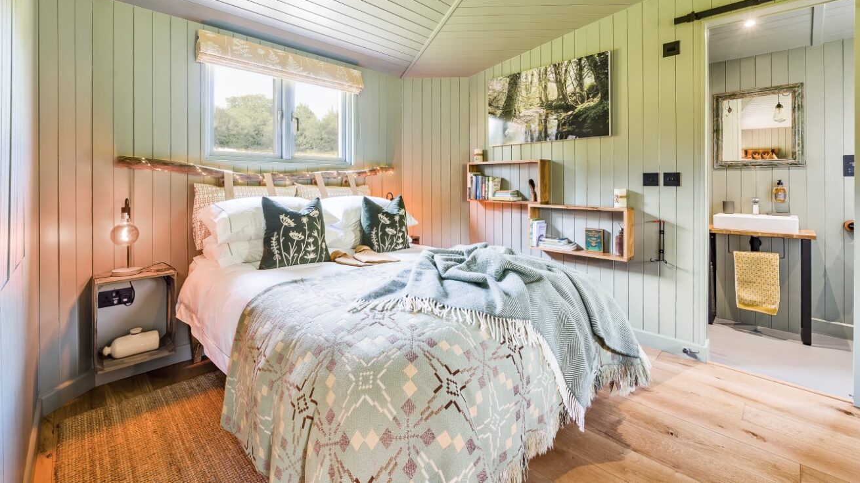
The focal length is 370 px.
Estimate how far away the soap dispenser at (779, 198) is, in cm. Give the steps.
Edge pixels: (780, 179), (780, 213)
Actual size ≈ 30.1 cm
Size in the image = 213 - 179 = 34 px
Depth = focal length * actual size / size in the image = 370 * 30.1 / 34 = 327.6 cm
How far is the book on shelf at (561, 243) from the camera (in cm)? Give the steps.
Edge pixels: (538, 242), (578, 244)
Actual size ≈ 34.4 cm
Size in the image = sqrt((578 - 538)^2 + (244 - 242)^2) = 40 px
Depth = focal length * actual size / size in the image = 370 * 34.4 / 40 = 318.2 cm
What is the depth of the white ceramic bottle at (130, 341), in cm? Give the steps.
Edge pixels: (102, 350), (159, 335)
Actual size ≈ 35.8 cm
Size in the image = sqrt((159 - 102)^2 + (350 - 335)^2) = 59 px
Depth = focal length * actual size / size in the image = 370 * 35.8 / 59 = 224.5 cm
